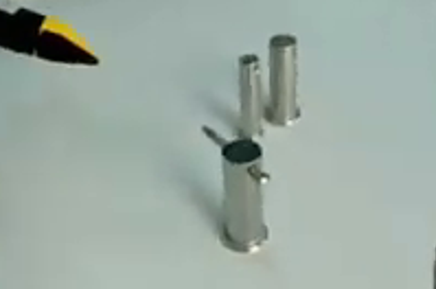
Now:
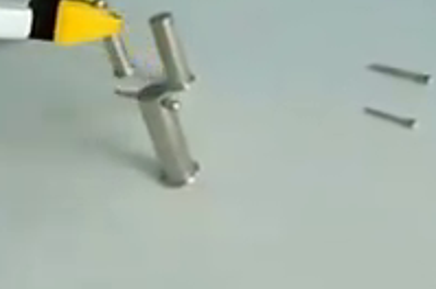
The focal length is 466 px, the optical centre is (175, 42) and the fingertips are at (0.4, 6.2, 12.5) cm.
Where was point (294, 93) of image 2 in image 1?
[400, 174]
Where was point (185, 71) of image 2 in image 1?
[291, 106]
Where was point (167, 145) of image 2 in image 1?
[242, 209]
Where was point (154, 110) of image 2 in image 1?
[237, 171]
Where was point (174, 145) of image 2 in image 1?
[249, 211]
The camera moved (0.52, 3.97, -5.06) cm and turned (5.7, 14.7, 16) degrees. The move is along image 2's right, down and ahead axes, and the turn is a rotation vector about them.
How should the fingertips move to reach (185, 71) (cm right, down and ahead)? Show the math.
Same point in image 1: (291, 106)
Lens distortion: small
Corrected for the turn = (291, 106) rotated by (-5.7, -14.7, -16) degrees = (191, 133)
Shift in y = 133 − 71 = 62 px
Pixels from centre = 133 − 42 = 91 px
Depth = (focal length × move down − pixels from centre × move ahead) ÷ shift = (466 × 3.97 − 91 × (-5.06)) ÷ 62 = (1850.02 − (-460.46)) ÷ 62 = 2310.48 ÷ 62 = 37.3 cm
Right of the camera = (x − centre x) × depth ÷ focal length = (185 − 175) × 37.3 ÷ 466 = 0.8 cm
Down from the camera = (y − centre y) × depth ÷ focal length = (71 − 42) × 37.3 ÷ 466 = 2.3 cm
From the fingertips = (right, down, depth) − fingertips = (0.8, 2.3, 37.3) − (0.4, 6.2, 12.5) = (0.4, -3.9, 24.8) cm
Between the fingers? no
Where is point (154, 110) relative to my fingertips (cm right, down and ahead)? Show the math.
Same point in image 1: (237, 171)
Lens distortion: small
Corrected for the turn = (237, 171) rotated by (-5.7, -14.7, -16) degrees = (159, 214)
Shift in y = 214 − 110 = 104 px
Pixels from centre = 214 − 42 = 172 px
Depth = (focal length × move down − pixels from centre × move ahead) ÷ shift = (466 × 3.97 − 172 × (-5.06)) ÷ 104 = (1850.02 − (-870.32)) ÷ 104 = 2720.34 ÷ 104 = 26.2 cm
Right of the camera = (x − centre x) × depth ÷ focal length = (154 − 175) × 26.2 ÷ 466 = -1.2 cm
Down from the camera = (y − centre y) × depth ÷ focal length = (110 − 42) × 26.2 ÷ 466 = 3.8 cm
From the fingertips = (right, down, depth) − fingertips = (-1.2, 3.8, 26.2) − (0.4, 6.2, 12.5) = (-1.6, -2.4, 13.7) cm
Between the fingers? no
